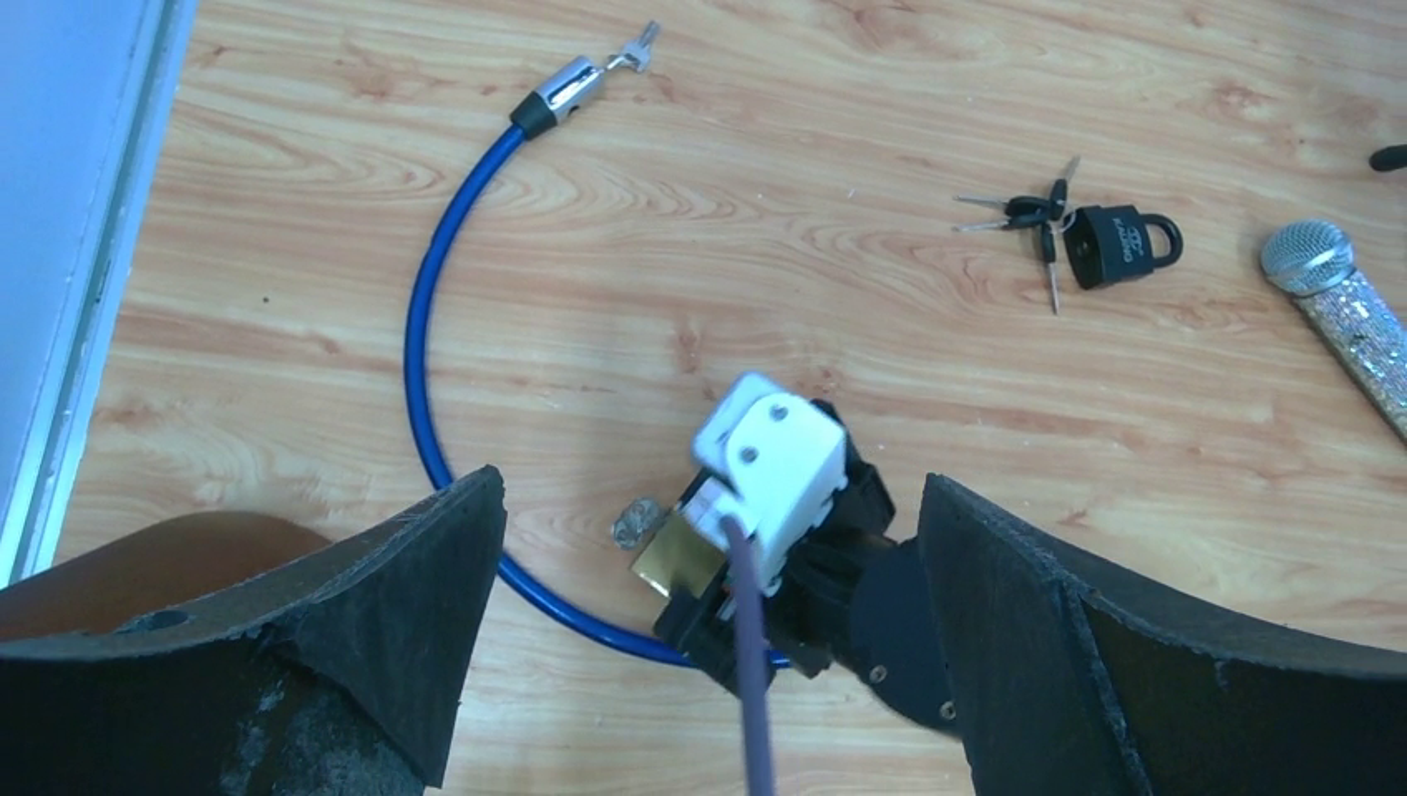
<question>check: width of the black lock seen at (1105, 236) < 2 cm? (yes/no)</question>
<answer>No.</answer>
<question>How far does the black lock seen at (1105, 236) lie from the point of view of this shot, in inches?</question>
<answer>19 in.</answer>
